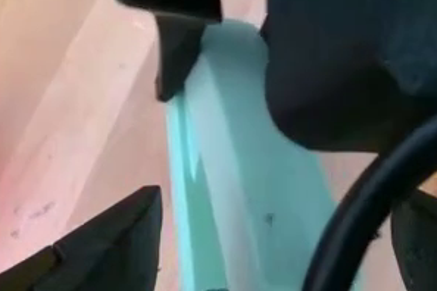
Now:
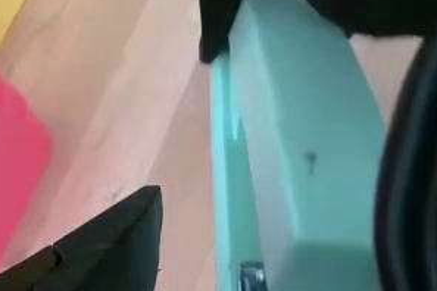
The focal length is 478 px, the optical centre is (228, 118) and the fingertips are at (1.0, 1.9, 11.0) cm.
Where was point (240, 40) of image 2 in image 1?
[196, 88]
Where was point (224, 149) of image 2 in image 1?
[184, 185]
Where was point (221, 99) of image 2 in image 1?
[178, 136]
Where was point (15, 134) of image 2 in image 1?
out of view
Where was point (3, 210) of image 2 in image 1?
out of view
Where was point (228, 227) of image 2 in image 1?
[192, 257]
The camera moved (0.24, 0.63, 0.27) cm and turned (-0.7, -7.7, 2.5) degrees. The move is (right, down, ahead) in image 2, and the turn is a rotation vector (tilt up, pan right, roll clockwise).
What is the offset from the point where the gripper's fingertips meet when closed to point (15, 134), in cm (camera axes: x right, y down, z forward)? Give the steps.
Same point in image 1: out of view, so can't triangulate
Estimated depth ≈ 23.9 cm
Right of the camera = (x - centre x) * depth / focal length = (15 - 228) * 23.9 / 478 = -10.7 cm
Down from the camera = (y - centre y) * depth / focal length = (134 - 118) * 23.9 / 478 = 0.8 cm
From the fingertips = (right, down, depth) - fingertips = (-10.7, 0.8, 23.9) - (1.0, 1.9, 11.0) = (-11.7, -1.1, 12.9) cm
Would the fingertips close on that exact spot? no
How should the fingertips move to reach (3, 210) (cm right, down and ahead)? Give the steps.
Same point in image 1: out of view, so can't triangulate
Estimated depth ≈ 25.2 cm
Right of the camera = (x - centre x) * depth / focal length = (3 - 228) * 25.2 / 478 = -11.9 cm
Down from the camera = (y - centre y) * depth / focal length = (210 - 118) * 25.2 / 478 = 4.9 cm
From the fingertips = (right, down, depth) - fingertips = (-11.9, 4.9, 25.2) - (1.0, 1.9, 11.0) = (-12.9, 3.0, 14.2) cm
Would the fingertips close on that exact spot? no
